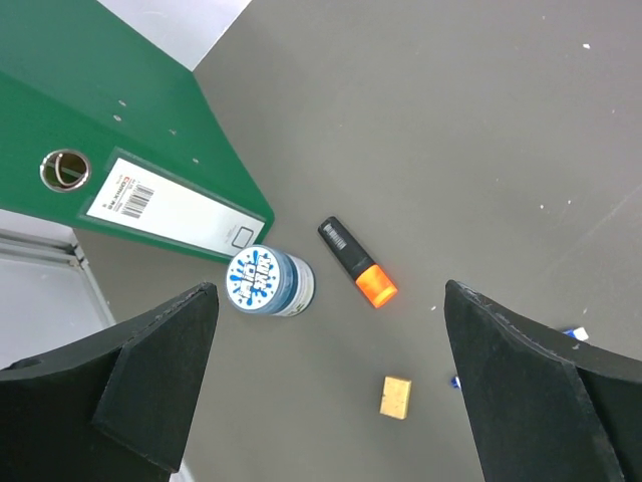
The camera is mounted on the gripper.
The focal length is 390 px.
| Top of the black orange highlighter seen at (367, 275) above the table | 1.6cm. |
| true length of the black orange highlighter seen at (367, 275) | 10.4cm. |
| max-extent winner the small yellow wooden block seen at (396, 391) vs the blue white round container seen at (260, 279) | The blue white round container. |
